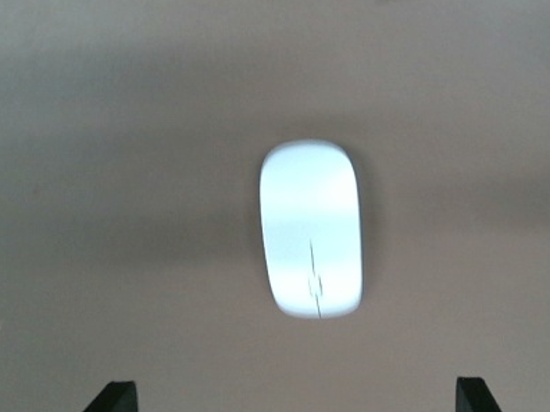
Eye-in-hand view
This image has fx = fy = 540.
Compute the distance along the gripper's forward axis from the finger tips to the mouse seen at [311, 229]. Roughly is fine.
0.16 m
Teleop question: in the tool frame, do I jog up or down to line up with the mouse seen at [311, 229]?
up
